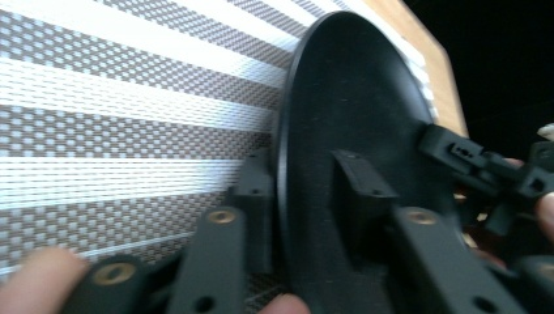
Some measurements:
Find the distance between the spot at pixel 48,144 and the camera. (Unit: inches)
2.6 in

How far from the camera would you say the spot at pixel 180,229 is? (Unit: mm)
86 mm

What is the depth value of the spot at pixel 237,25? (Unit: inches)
4.8 in

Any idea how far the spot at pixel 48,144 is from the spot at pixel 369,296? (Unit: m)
0.141 m

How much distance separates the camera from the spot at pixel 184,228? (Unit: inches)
3.4 in

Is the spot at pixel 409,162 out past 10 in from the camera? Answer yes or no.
no

